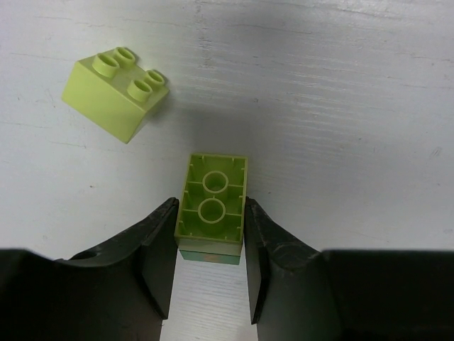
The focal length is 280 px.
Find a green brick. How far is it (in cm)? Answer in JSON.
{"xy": [108, 88], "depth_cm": 10.8}
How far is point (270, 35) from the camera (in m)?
0.12
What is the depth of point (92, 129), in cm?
15.5
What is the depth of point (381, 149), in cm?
13.7
